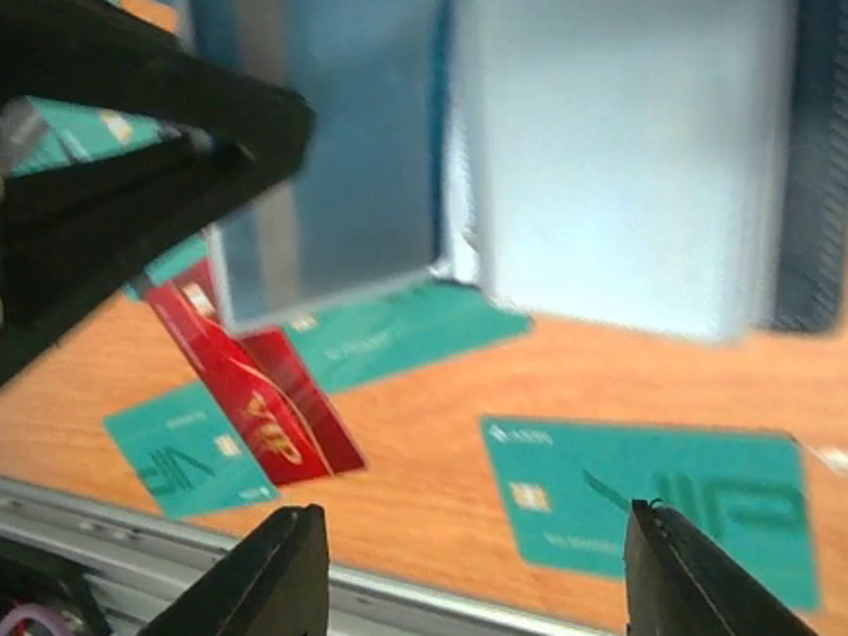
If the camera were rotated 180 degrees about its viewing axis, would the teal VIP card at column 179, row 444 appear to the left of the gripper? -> No.
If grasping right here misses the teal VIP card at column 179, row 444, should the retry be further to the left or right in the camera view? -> Left.
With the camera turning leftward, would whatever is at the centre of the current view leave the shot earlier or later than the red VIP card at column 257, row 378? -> Earlier.
